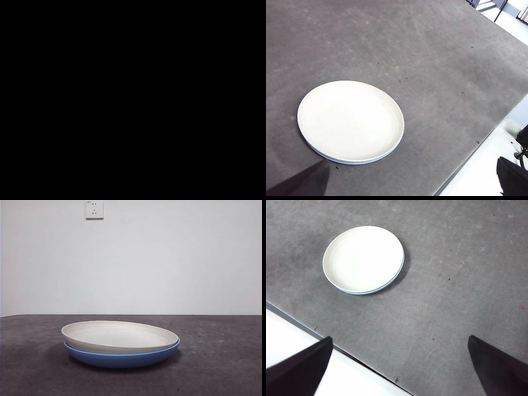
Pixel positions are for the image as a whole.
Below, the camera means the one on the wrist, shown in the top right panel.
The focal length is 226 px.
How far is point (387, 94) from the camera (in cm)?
53.3
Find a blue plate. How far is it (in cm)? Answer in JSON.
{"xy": [358, 161], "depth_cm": 41.2}
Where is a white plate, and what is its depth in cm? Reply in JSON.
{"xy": [350, 121], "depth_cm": 47.7}
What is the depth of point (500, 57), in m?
0.833
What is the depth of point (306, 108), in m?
0.452
